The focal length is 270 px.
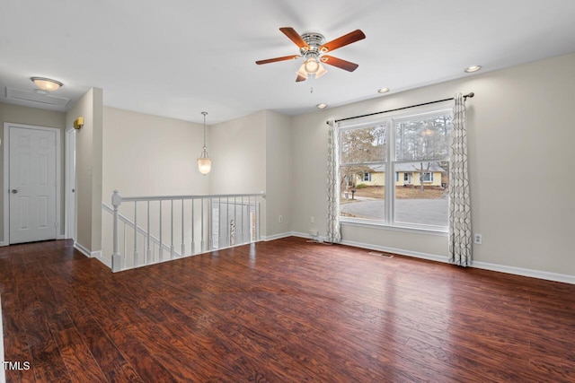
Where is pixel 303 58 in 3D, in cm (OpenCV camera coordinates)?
(18, -154, 307)

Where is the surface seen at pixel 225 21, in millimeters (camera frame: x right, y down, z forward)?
(-564, -1533, 2400)

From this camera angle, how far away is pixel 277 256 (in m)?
4.05

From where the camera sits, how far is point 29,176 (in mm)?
4879

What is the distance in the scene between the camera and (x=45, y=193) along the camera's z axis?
504 centimetres

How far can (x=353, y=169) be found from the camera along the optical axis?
4.88 metres

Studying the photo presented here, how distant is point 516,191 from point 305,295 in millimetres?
2893

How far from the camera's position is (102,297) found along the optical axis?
2.57 metres

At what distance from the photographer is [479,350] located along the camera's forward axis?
5.89ft

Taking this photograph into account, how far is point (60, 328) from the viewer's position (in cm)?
201

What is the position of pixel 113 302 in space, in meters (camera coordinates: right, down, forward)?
(-1.60, 1.03, 2.46)

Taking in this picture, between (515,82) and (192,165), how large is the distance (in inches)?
233

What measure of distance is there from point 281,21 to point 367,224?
11.2 ft

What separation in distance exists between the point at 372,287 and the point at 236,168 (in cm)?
395

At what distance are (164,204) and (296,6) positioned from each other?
16.2ft

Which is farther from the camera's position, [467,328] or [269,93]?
[269,93]

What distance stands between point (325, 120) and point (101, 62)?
11.7 feet

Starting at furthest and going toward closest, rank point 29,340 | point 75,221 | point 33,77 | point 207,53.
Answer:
point 75,221
point 33,77
point 207,53
point 29,340

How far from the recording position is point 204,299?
2.56 metres

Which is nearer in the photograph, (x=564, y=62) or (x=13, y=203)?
(x=564, y=62)

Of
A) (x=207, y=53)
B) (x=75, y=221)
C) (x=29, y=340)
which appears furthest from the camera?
(x=75, y=221)

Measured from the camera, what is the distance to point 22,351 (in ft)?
5.69

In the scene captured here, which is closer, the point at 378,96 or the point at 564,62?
the point at 564,62
